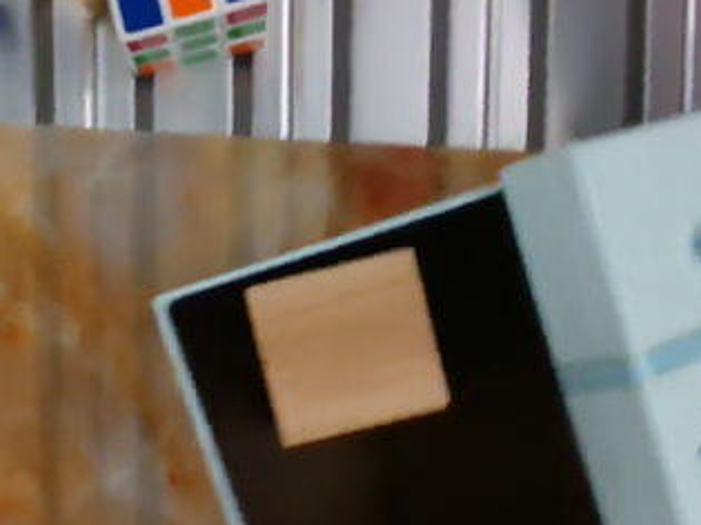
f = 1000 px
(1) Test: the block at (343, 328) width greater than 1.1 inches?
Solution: yes
